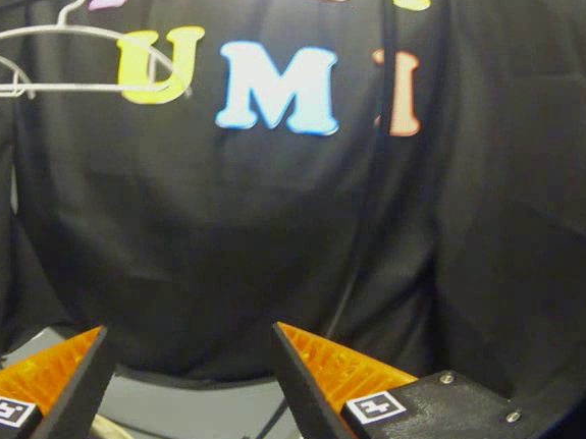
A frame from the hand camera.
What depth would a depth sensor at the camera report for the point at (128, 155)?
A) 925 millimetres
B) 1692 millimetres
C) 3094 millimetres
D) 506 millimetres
A)
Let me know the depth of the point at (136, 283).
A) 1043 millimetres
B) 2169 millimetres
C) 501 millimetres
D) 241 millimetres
A)
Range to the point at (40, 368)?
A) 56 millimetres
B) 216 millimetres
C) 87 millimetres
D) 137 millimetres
C)
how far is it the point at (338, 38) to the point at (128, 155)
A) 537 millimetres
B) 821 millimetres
B)
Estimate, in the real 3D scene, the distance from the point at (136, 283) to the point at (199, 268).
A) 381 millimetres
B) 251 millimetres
B)
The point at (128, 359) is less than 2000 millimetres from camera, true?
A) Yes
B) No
A)
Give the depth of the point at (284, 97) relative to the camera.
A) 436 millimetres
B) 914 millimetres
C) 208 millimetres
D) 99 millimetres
B)
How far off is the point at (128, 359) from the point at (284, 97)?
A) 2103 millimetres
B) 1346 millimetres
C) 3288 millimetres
B)
